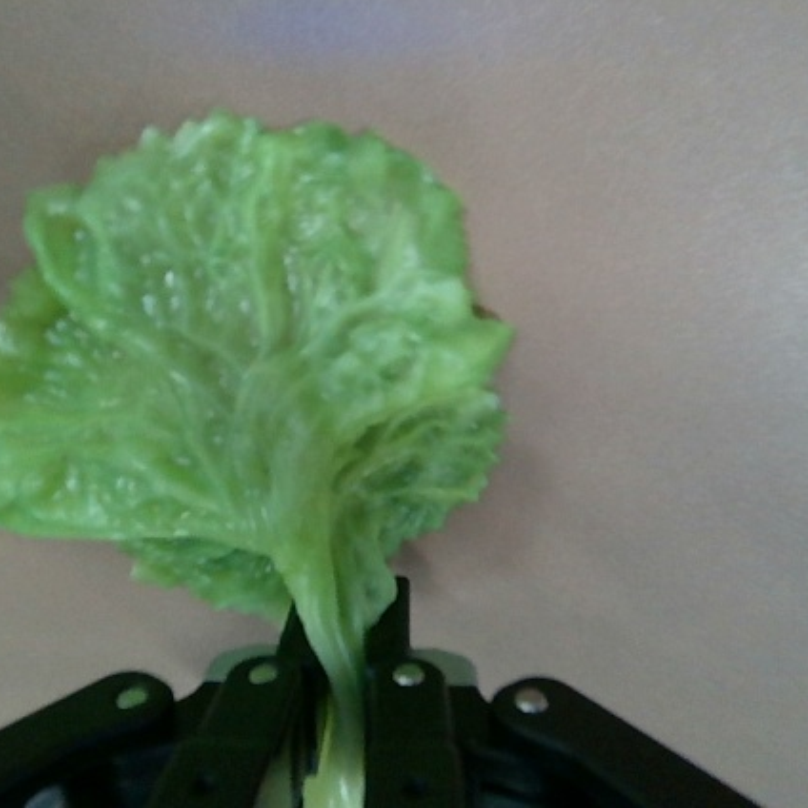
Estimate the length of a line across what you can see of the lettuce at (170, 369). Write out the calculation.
True size ≈ 8.4 cm
Endpoints: (17, 279), (436, 525)
Size in pixels = √((436 − 17)² + (525 − 279)²) = 486 px
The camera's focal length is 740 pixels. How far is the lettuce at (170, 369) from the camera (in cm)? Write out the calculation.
Depth = focal length × true size / size in pixels = 740 × 8.4 / 486 = 12.8 cm
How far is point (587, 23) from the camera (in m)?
0.119
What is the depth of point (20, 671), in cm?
18.5
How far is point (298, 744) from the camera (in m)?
0.117
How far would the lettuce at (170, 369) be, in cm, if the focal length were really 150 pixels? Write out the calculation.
Depth = focal length × true size / size in pixels = 150 × 8.4 / 486 = 2.6 cm
